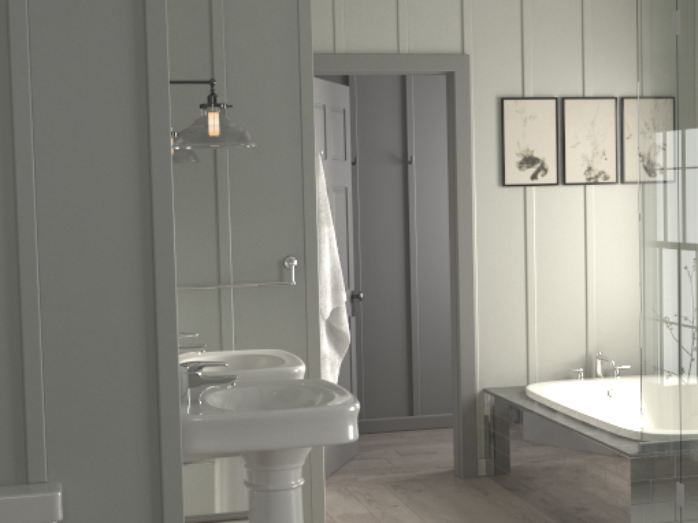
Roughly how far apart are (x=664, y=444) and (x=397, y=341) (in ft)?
10.4

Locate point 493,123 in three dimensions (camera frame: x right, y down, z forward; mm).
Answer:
(750, -713, 6274)

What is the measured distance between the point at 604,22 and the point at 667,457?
274 centimetres

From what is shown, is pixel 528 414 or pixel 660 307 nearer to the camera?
pixel 660 307

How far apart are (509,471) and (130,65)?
355 centimetres

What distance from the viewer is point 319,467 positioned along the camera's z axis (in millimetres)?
5085

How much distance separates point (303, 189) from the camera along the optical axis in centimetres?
502

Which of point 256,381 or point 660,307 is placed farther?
point 660,307

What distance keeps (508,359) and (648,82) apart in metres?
2.18

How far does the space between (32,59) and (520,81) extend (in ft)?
12.1

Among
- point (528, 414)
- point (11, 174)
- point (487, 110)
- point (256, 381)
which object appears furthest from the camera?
point (487, 110)

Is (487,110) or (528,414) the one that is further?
(487,110)

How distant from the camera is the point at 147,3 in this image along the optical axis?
3094 mm

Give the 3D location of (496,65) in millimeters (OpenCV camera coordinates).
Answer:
(763, -1016, 6259)

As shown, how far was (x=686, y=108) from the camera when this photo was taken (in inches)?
169

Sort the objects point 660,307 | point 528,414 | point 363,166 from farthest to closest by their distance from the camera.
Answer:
1. point 363,166
2. point 528,414
3. point 660,307

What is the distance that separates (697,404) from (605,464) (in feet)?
2.42

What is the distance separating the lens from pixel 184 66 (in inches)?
192

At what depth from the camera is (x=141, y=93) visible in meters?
3.11

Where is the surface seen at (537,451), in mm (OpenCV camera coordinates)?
(878, 885, 5634)

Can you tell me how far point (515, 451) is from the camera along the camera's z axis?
592 cm

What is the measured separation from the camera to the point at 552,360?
6412 millimetres

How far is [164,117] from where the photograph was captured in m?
3.12
